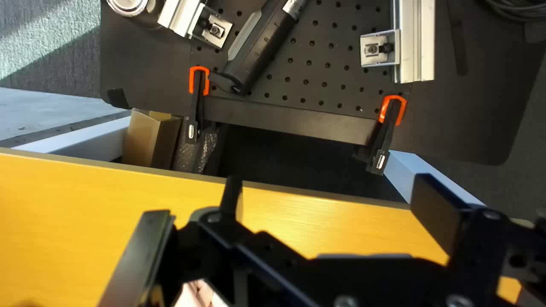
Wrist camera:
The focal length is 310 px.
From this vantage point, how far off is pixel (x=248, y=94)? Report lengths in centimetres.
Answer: ~50.3 cm
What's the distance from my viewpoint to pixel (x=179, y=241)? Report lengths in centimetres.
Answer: ~11.1 cm
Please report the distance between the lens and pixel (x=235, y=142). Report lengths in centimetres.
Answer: ~129.5 cm
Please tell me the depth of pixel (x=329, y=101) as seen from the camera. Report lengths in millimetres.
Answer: ~493 mm
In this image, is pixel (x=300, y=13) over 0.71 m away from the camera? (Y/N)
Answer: N
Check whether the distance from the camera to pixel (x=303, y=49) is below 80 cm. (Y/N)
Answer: Y
